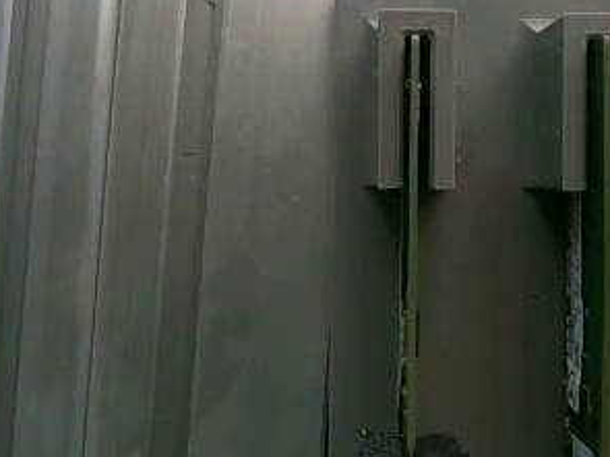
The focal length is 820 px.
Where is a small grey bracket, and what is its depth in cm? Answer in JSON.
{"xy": [561, 44], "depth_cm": 16.2}
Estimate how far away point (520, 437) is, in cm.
18.0
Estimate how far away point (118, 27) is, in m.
0.19
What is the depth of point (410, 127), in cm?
15.9
